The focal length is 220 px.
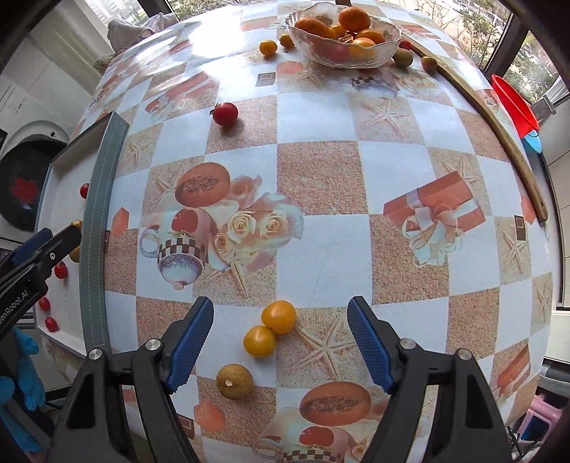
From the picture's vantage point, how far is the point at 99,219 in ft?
0.577

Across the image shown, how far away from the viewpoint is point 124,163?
19.8 cm

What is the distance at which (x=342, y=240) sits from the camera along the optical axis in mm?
146

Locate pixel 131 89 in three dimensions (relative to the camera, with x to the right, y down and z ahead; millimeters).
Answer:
(-249, -258, 234)

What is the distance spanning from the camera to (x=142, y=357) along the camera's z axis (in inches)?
2.37

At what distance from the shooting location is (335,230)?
14.8 centimetres

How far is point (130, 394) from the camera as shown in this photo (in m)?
0.147

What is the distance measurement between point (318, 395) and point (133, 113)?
1.268 ft

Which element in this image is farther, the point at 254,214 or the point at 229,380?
the point at 254,214

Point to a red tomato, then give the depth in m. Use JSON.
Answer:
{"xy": [225, 113], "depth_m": 0.163}

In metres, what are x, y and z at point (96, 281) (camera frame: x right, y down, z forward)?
(-0.190, 0.040, 0.166)

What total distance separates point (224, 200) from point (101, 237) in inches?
5.92

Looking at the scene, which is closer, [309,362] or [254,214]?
[309,362]

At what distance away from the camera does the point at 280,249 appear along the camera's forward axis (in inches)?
5.99

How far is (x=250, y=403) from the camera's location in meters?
0.134

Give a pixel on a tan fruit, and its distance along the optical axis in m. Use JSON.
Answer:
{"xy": [235, 381], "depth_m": 0.119}

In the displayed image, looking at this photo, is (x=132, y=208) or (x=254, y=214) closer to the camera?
(x=254, y=214)

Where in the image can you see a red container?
(513, 103)

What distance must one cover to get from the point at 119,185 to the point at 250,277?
18.9 cm

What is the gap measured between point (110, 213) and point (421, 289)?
0.993 feet
